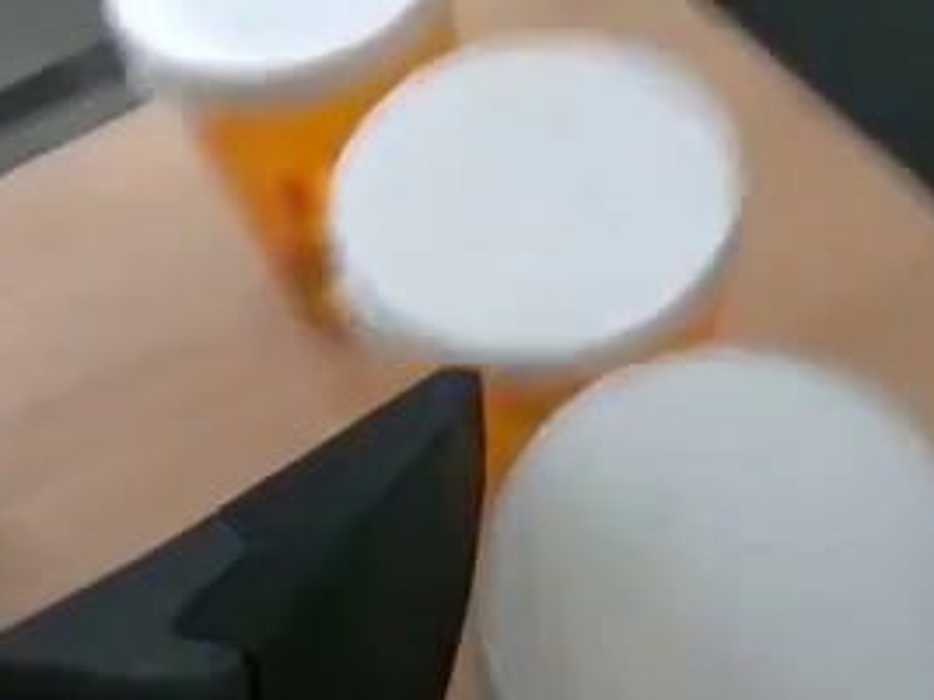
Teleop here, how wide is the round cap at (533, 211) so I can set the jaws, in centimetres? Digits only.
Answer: 4.4
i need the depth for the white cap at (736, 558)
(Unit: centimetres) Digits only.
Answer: 9.0
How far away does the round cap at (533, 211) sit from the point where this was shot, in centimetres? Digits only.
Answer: 12.0
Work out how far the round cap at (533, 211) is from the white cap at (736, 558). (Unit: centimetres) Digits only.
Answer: 4.5
